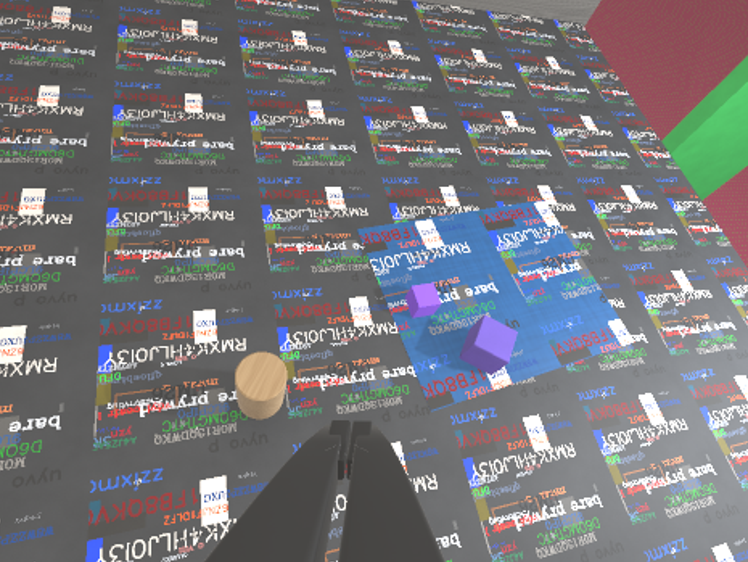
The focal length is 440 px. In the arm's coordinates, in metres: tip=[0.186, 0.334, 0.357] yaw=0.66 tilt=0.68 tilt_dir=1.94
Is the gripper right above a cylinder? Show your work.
Cylinder: pixel (261, 384)
Where the gripper would land if it went straight down: (296, 494)
Gap right in the picture ≈ -0.043 m
Gap up in the picture ≈ 0.077 m
Picture right, in the arm's axes = (cos(yaw), sin(yaw)) = (cos(0.66), sin(0.66)) = (0.790, 0.613)
Picture up, in the arm's axes = (-sin(yaw), cos(yaw)) = (-0.613, 0.790)
Move = gap right × picture right + gap up × picture up = -0.043 × (0.790, 0.613) + 0.077 × (-0.613, 0.790) = (-0.081, 0.034) m
Target = tip + move = (0.186, 0.334) + (-0.081, 0.034) = (0.105, 0.368) m
Length of the move = √((-0.081)² + 0.034²) = 0.088 m
Lined up (within 0.02 m)? 0.088 ≥ 0.02, so no
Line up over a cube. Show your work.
Cube: pixel (422, 300)
Where the gripper would land if it went straight down: (296, 494)
Gap right in the picture ≈ 0.113 m
Gap up in the picture ≈ 0.200 m
Picture right, in the arm's axes = (cos(yaw), sin(yaw)) = (cos(0.66), sin(0.66)) = (0.790, 0.613)
Picture up, in the arm's axes = (-sin(yaw), cos(yaw)) = (-0.613, 0.790)
Move = gap right × picture right + gap up × picture up = 0.113 × (0.790, 0.613) + 0.200 × (-0.613, 0.790) = (-0.033, 0.227) m
Target = tip + move = (0.186, 0.334) + (-0.033, 0.227) = (0.153, 0.561) m
Length of the move = √((-0.033)² + 0.227²) = 0.229 m
Already lined up (within 0.02 m)? 0.229 ≥ 0.02, so no
